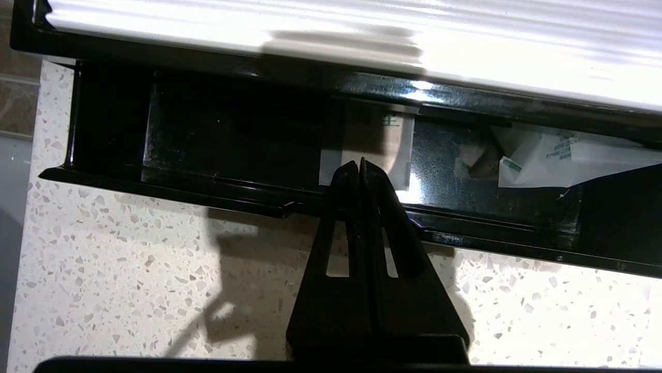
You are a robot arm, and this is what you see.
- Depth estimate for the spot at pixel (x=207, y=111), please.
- about 157 millimetres
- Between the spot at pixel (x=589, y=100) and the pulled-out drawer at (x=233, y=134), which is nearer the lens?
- the spot at pixel (x=589, y=100)
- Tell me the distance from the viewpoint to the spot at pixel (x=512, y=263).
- about 158 millimetres
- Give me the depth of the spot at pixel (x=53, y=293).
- about 173 millimetres
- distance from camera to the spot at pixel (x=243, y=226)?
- about 166 millimetres
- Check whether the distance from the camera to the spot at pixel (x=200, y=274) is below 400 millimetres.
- yes
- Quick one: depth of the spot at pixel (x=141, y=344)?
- about 171 millimetres
